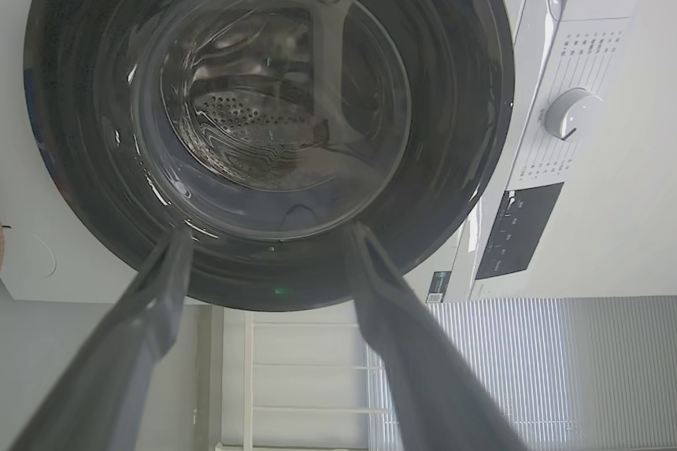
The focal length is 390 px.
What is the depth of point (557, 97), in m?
0.425
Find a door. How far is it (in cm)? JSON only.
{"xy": [83, 136], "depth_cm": 41.7}
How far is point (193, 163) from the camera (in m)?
0.508
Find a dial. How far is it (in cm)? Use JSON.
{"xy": [570, 112], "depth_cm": 41.7}
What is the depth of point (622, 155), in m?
0.479
